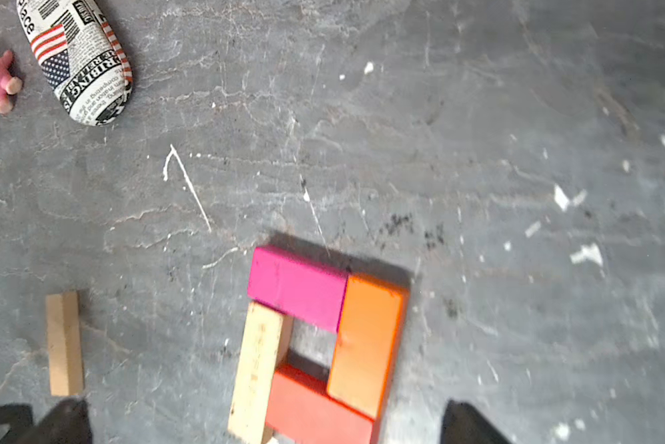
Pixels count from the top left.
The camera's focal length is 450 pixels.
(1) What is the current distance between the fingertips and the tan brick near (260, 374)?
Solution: approximately 7.0 inches
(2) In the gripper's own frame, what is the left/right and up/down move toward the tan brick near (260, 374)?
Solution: left 0.3 inches, down 5.1 inches
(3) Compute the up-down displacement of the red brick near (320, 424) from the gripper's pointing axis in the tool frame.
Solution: down 5.3 inches
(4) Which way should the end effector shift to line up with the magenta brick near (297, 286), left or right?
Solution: right
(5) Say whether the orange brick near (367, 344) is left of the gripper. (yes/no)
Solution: no
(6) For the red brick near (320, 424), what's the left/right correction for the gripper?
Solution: right 1.0 inches
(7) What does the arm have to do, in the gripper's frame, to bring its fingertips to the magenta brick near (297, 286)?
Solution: right 0.5 inches, down 3.2 inches, forward 5.3 inches
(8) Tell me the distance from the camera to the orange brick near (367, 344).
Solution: approximately 9.0 inches
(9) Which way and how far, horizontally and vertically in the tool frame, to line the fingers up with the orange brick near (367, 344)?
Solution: right 1.9 inches, down 3.6 inches
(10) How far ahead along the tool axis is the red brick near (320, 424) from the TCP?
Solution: approximately 3.7 inches
